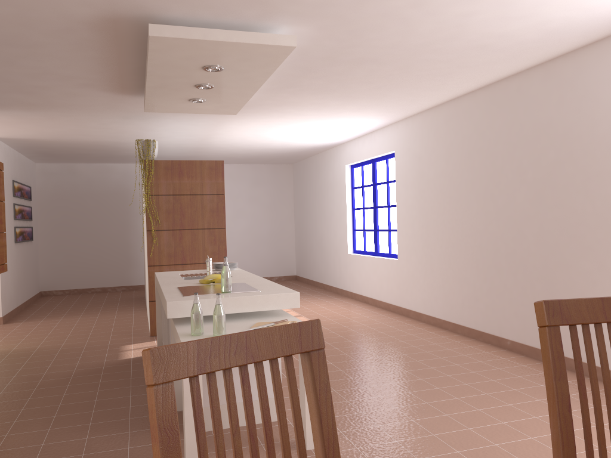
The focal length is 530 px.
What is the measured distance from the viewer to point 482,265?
5242 mm

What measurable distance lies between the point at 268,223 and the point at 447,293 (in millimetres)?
5942

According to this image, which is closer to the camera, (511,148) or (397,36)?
(397,36)

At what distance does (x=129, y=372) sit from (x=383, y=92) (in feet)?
11.5

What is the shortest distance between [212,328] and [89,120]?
410cm

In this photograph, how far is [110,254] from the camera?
1029cm

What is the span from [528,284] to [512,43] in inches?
80.2

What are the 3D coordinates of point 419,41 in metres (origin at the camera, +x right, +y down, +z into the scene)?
(0.80, -1.33, 3.75)

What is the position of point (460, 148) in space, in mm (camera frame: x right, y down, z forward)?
(1622, -844, 5521)

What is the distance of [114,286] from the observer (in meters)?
10.3

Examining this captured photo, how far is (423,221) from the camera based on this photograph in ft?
20.6

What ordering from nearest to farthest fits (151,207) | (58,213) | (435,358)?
(435,358) → (151,207) → (58,213)

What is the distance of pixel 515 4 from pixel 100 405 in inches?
148

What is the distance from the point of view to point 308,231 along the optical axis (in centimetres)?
1049

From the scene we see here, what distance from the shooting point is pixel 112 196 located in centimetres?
1030

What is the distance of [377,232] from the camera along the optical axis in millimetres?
7738

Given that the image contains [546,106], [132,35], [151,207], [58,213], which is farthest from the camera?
[58,213]

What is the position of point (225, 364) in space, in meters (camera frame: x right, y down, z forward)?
(-0.13, 0.22, 0.87)

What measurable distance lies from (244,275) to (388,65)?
2.12 meters

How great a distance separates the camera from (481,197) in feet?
17.1

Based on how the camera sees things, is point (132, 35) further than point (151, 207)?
No

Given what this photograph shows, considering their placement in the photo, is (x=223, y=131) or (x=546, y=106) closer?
(x=546, y=106)

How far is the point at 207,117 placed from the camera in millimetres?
6145
